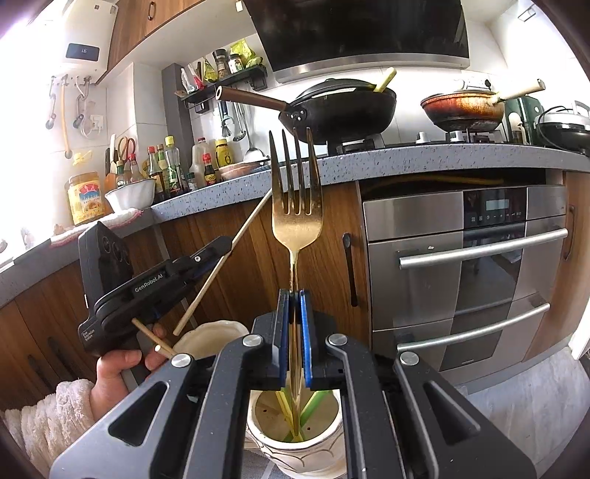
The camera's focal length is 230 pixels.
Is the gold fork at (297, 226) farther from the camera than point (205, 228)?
no
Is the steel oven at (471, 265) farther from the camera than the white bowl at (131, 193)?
no
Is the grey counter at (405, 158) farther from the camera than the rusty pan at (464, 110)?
no
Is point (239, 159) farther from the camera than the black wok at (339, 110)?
yes
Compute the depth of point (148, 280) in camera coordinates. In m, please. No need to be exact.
0.15m
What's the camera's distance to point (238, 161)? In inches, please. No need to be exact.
38in
